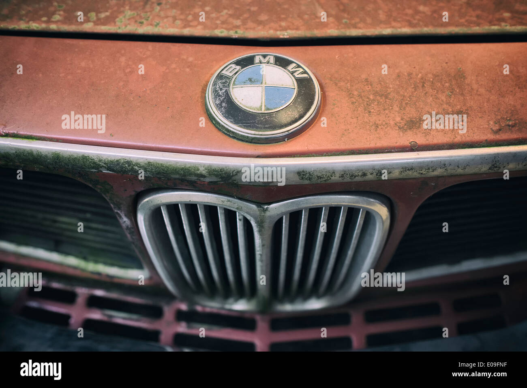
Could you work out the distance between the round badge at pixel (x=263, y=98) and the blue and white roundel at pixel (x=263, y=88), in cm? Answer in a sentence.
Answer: Measured in 3D, the distance from the round badge at pixel (x=263, y=98) to the blue and white roundel at pixel (x=263, y=88) is 0.8cm.
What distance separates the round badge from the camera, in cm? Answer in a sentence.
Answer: Along the camera's viewing axis, the round badge is 34.2cm out.
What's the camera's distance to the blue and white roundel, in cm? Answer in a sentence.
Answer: The depth of the blue and white roundel is 34.4cm.
